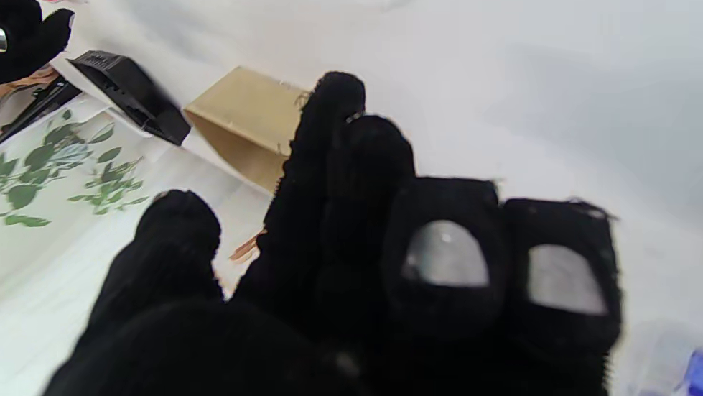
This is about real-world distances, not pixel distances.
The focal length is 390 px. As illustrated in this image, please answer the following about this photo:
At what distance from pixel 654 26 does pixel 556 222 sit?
0.11 m

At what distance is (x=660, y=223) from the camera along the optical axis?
0.20 meters

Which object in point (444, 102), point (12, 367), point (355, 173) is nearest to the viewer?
point (355, 173)

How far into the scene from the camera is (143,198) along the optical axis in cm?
83.7

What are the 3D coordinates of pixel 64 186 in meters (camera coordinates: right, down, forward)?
(-0.659, -0.027, 0.883)

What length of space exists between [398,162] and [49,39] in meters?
0.32

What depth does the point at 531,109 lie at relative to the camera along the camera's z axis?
0.18m

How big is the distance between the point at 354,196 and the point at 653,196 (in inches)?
6.78

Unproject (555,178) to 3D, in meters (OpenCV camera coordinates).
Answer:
(0.109, -0.011, 0.211)

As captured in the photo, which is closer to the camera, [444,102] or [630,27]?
[630,27]

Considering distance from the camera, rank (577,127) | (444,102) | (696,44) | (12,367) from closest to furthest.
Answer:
(696,44) → (577,127) → (444,102) → (12,367)

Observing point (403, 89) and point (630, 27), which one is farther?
point (403, 89)

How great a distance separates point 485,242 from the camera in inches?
2.49

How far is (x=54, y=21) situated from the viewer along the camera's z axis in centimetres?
27.7

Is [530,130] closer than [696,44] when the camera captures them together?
No

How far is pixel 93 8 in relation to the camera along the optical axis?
0.38 m

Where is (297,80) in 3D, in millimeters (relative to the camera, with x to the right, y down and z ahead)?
(-38, -84, 275)

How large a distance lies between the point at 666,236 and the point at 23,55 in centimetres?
41.7

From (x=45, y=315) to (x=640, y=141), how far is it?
0.91m

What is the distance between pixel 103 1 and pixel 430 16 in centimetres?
34.3

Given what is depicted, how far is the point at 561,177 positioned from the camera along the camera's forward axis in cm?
20.8

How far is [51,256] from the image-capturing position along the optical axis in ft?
2.58

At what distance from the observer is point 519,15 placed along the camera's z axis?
0.15m
